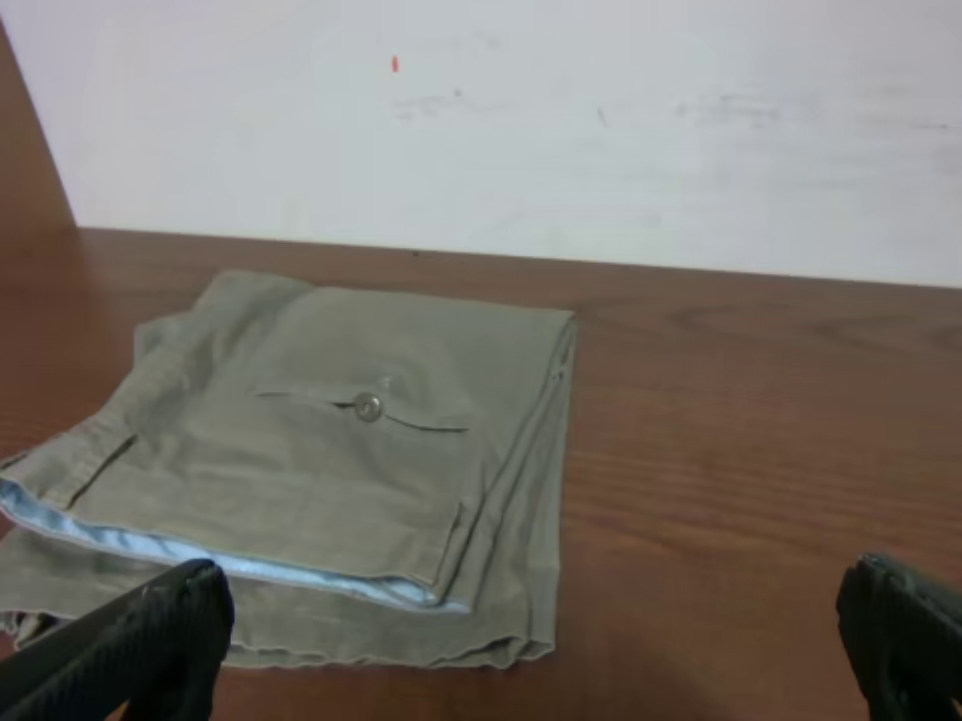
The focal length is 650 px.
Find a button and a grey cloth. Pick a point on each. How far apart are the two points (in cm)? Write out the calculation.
Button: at (365, 401), depth: about 37.0 cm
Grey cloth: at (375, 517), depth: about 29.8 cm
Gap across the image: about 5.4 cm
Depth gap = 37.0 - 29.8 = 7.2 cm
Straight-line distance = sqrt(gap across the image^2 + depth gap^2) = sqrt(5.4^2 + 7.2^2) = 9.0 cm
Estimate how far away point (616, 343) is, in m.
0.485
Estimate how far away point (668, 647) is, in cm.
27.3
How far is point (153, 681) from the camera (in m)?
0.079
